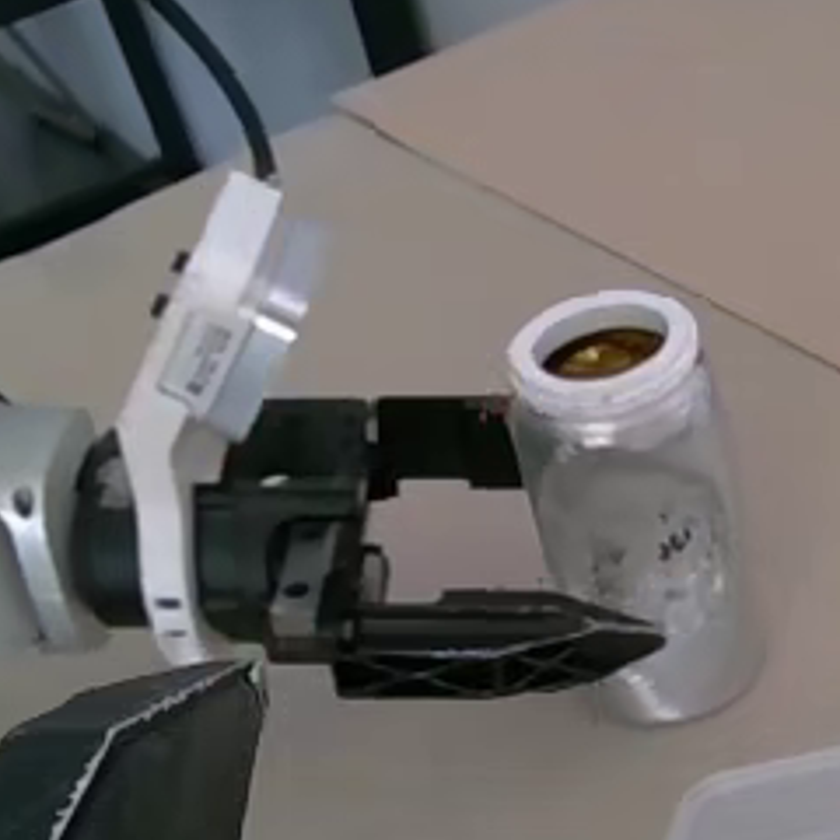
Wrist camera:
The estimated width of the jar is 51 millimetres.
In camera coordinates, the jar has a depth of 329 millimetres.
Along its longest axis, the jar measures 115 millimetres.
